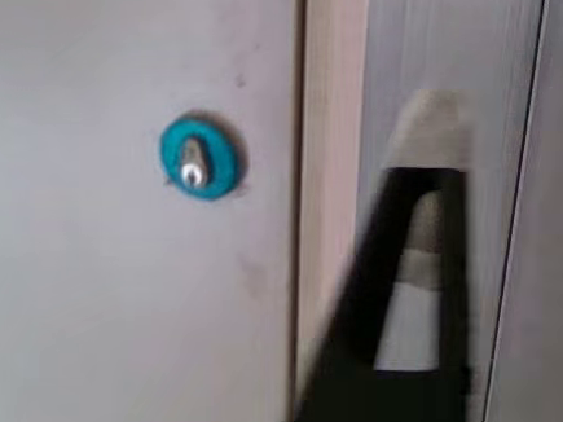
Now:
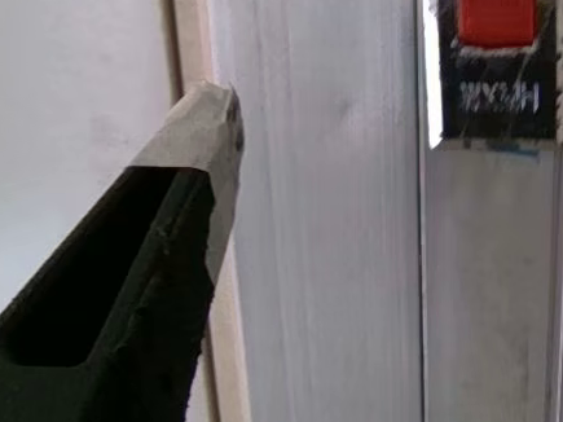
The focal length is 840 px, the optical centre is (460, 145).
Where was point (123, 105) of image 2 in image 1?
out of view
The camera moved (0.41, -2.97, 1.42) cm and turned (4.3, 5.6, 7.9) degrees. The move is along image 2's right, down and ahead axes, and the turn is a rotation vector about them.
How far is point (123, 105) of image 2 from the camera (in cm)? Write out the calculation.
Same point in image 1: out of view, so can't triangulate
Depth by eye ~ 39.0 cm
